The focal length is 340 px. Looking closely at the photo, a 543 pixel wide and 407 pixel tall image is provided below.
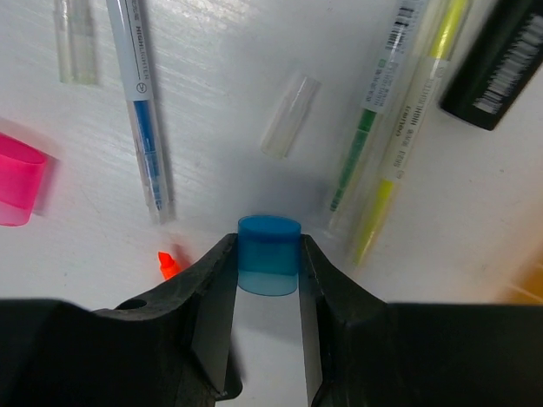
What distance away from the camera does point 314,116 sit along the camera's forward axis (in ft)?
0.441

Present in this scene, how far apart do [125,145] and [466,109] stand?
13.3 cm

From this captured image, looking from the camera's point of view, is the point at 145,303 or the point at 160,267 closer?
the point at 145,303

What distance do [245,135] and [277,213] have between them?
1.46 inches

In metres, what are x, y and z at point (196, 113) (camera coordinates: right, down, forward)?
(-0.029, -0.035, 0.133)

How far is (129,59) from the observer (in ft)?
0.403

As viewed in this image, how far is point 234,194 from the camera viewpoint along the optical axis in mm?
148

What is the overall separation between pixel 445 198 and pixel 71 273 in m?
0.178

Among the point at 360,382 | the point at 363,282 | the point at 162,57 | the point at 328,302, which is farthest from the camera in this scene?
the point at 363,282

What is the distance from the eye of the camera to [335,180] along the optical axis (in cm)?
14.6

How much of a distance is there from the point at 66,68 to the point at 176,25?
1.75 inches

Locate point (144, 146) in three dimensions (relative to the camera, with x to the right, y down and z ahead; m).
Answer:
(-0.049, -0.022, 0.134)

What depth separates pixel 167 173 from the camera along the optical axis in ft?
0.471

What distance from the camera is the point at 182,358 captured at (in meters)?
0.063

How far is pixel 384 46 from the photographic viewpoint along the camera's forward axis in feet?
0.400

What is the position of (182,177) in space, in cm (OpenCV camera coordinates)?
(-3.8, -1.1, 14.5)

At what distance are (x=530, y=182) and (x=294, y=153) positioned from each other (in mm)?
107

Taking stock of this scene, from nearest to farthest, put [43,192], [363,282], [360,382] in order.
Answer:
1. [360,382]
2. [43,192]
3. [363,282]

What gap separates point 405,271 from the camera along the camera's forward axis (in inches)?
6.56

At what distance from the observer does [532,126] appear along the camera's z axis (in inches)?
5.38
